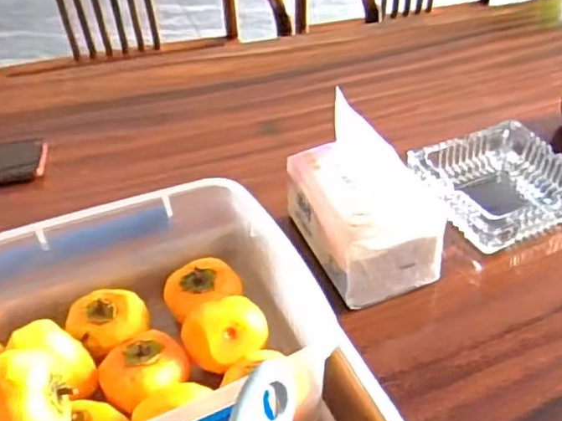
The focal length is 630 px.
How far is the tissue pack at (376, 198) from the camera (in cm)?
59.2
